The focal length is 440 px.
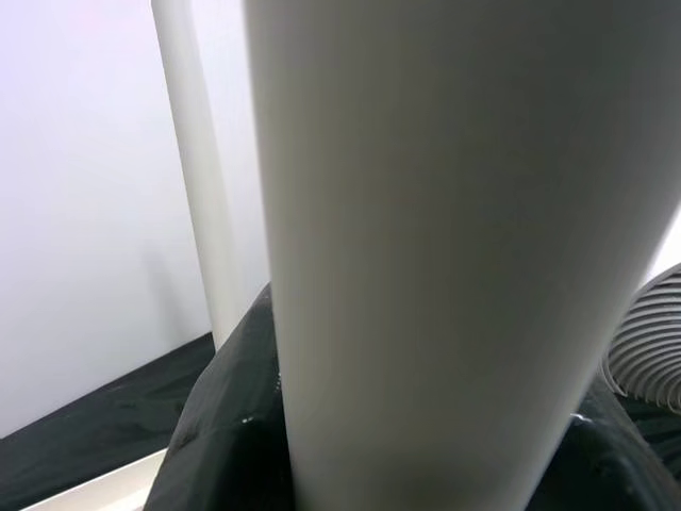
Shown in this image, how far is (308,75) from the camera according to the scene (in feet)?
0.155

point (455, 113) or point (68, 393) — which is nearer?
point (455, 113)

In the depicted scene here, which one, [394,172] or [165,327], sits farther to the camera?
[165,327]

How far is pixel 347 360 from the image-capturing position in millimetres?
59

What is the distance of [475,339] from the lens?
5.5cm

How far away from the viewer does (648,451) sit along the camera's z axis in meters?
0.060

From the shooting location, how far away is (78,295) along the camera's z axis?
1.584 feet

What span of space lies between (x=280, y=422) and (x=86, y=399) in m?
0.557

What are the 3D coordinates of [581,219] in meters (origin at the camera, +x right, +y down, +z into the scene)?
(0.027, -0.004, 0.049)

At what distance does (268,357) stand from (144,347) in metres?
0.556

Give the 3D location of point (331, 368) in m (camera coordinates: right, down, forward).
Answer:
(-0.002, 0.016, 0.061)

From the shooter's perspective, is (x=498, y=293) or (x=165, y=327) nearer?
(x=498, y=293)

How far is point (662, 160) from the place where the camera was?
4.8 centimetres

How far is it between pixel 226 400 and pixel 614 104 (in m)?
0.060

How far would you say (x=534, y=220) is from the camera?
4.8 centimetres

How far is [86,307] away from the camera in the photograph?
0.492m

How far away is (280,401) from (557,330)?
0.039m

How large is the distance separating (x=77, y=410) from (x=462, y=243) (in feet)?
1.900

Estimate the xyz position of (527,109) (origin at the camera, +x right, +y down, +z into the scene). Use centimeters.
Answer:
(1.8, -1.5, 4.3)

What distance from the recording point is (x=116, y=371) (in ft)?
1.748

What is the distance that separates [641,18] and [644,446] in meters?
0.055
